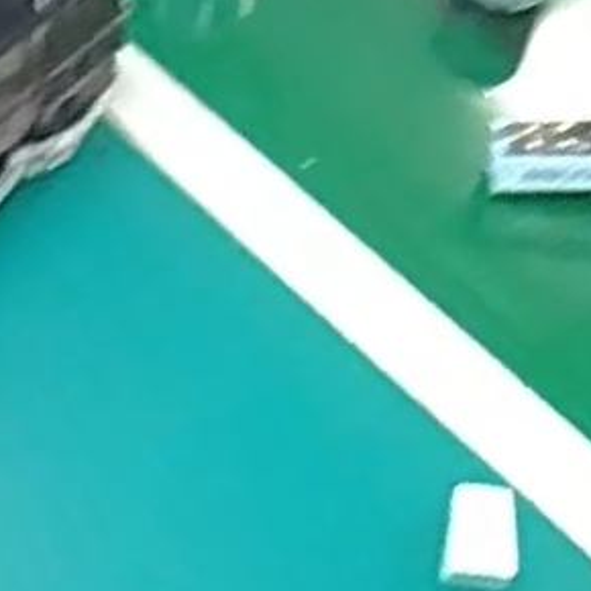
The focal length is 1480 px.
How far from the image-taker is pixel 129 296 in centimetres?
67.9

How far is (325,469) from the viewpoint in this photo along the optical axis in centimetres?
64.6

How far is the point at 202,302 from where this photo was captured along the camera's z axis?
2.228 ft

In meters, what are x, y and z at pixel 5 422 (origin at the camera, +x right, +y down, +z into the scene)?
(-0.129, 0.057, 0.653)

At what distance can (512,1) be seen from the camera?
850 millimetres

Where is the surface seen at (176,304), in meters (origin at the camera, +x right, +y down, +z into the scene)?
(-0.055, 0.004, 0.679)

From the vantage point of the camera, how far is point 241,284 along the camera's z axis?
681 millimetres

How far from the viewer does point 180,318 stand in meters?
0.676

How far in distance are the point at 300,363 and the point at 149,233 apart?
96mm

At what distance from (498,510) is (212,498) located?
0.394ft

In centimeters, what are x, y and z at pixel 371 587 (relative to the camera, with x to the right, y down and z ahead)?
(3.1, 12.0, 62.1)

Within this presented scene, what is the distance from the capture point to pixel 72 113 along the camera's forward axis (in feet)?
2.391

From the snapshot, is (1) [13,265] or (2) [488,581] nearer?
(2) [488,581]

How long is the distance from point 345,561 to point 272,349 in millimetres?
101

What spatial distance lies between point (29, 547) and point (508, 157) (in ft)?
0.997

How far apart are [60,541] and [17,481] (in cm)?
3.3

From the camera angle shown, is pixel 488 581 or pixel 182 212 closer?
pixel 488 581

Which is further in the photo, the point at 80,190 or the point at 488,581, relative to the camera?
the point at 80,190

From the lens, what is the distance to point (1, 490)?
0.642m

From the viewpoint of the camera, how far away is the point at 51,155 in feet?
2.379

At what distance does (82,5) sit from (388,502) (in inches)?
10.72
